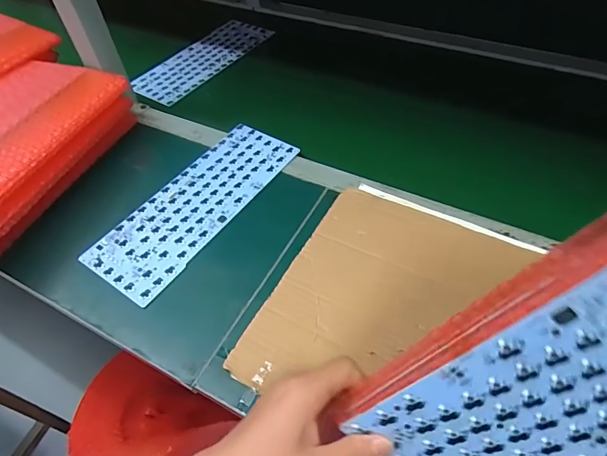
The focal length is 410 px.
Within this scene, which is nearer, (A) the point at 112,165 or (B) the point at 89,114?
(B) the point at 89,114

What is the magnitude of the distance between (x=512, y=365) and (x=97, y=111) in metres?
0.590

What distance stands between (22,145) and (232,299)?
1.105 feet

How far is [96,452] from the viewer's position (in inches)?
35.03

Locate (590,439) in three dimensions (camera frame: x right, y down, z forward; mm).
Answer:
(177, 130, 252)

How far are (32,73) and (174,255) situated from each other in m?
0.385

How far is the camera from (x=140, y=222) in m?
0.541

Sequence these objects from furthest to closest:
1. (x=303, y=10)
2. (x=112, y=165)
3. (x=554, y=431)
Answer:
(x=303, y=10) > (x=112, y=165) > (x=554, y=431)

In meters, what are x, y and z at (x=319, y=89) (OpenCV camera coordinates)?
(0.034, -0.301, 0.887)

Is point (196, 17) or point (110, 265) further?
point (196, 17)

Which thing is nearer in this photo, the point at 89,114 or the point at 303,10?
the point at 89,114

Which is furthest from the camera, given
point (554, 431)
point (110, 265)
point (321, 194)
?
point (321, 194)

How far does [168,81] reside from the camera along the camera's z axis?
777mm

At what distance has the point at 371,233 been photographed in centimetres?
51.1

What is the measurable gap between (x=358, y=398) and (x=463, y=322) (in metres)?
0.098

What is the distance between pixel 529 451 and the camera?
0.870 ft

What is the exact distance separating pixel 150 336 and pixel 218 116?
49.7 cm

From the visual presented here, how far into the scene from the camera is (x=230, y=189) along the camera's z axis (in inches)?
22.39

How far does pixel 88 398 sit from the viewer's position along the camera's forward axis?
37.79 inches

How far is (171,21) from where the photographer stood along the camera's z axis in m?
1.117

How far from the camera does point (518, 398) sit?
9.84 inches

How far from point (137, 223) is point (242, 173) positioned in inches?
6.22

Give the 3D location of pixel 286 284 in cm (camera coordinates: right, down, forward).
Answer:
(-1.9, 6.5, 46.9)
